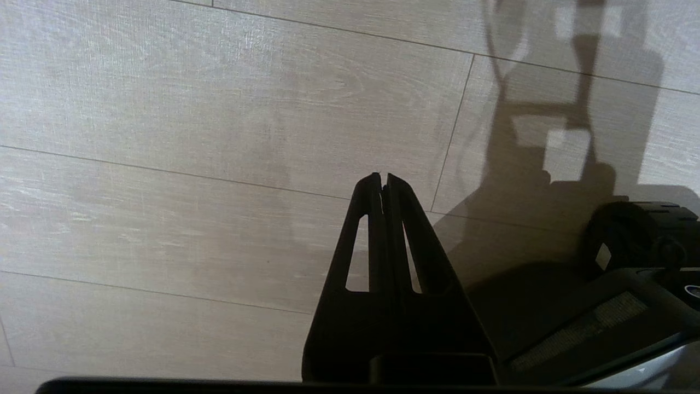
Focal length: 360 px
<question>Is the spot at pixel column 254, row 89 nearer to the point the photo was taken from than the spot at pixel column 13, row 317? (yes/no)</question>
<answer>Yes</answer>
<question>Distance from camera to the spot at pixel column 626, row 174: does it exceed 30 cm? (yes/no)</question>
<answer>Yes</answer>
<question>Say which is more distant from the camera: the spot at pixel column 297, row 298 or the spot at pixel column 73, row 38.</question>
<answer>The spot at pixel column 297, row 298</answer>
